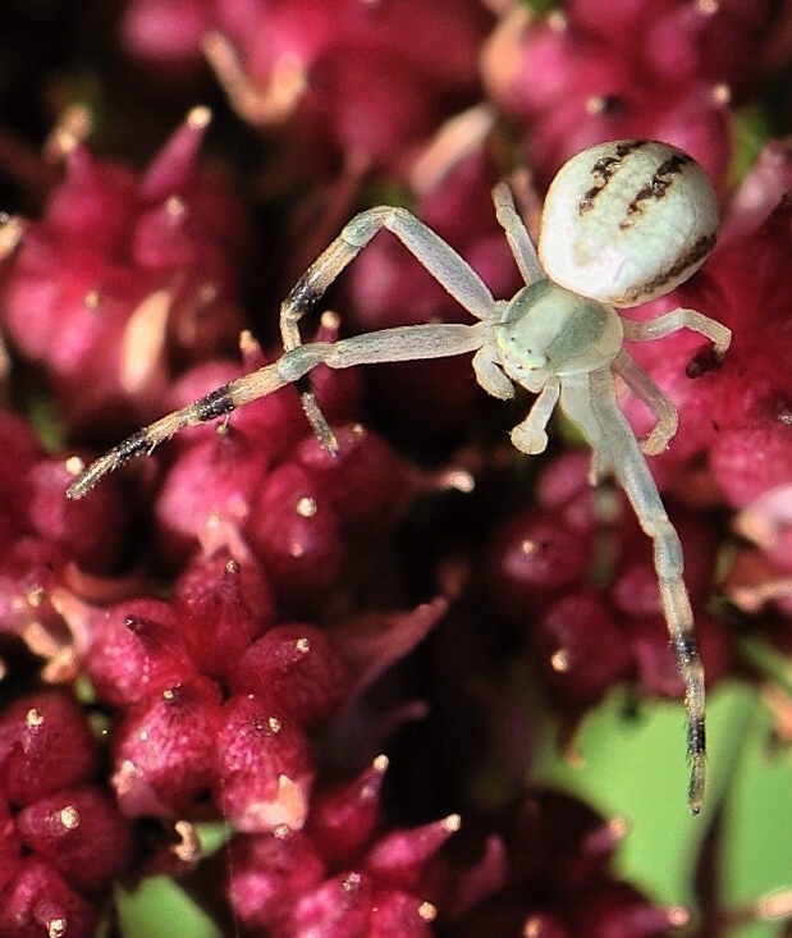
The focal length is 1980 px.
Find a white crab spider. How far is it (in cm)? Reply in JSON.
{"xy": [534, 335], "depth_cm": 4.3}
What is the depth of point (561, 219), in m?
0.042
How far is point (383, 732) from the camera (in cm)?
4.1
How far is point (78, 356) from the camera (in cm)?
4.2
